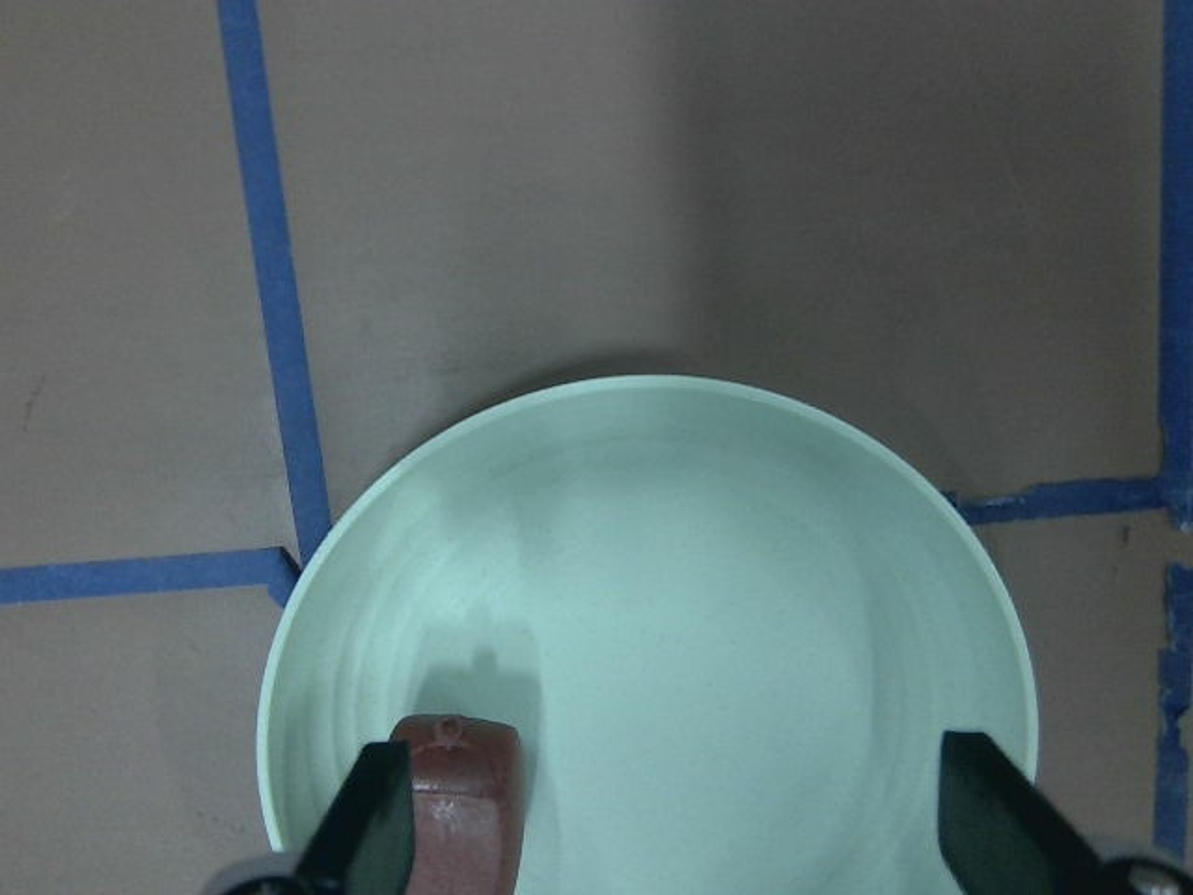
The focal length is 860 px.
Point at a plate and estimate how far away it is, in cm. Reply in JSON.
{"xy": [731, 619], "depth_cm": 23.7}
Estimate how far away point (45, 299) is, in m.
0.225
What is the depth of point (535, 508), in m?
0.229
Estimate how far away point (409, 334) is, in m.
0.228
